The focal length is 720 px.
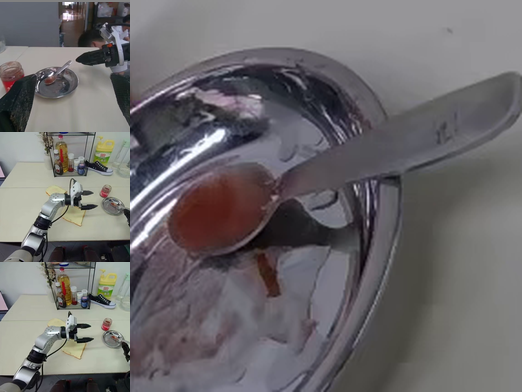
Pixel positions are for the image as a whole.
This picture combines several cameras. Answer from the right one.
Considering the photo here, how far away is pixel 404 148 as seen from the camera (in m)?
0.161

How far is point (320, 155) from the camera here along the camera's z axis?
0.185 metres

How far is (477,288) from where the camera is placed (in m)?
0.164

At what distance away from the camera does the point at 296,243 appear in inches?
7.63

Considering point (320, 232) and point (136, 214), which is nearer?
point (320, 232)

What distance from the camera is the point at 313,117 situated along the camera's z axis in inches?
7.81

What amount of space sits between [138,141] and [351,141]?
0.091m

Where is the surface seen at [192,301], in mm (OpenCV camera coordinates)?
(-38, 31, 204)

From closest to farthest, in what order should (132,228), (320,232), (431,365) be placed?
(431,365)
(320,232)
(132,228)

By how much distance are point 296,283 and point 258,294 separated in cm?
1.3

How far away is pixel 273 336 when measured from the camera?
17.9cm

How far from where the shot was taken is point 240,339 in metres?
0.186

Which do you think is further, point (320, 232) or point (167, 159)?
point (167, 159)

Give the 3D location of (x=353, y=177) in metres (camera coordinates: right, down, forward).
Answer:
(0.006, -0.004, 0.168)

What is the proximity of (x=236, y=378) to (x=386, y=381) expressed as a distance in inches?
1.55

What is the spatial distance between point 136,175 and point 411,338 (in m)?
0.116

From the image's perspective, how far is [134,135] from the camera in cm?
23.7
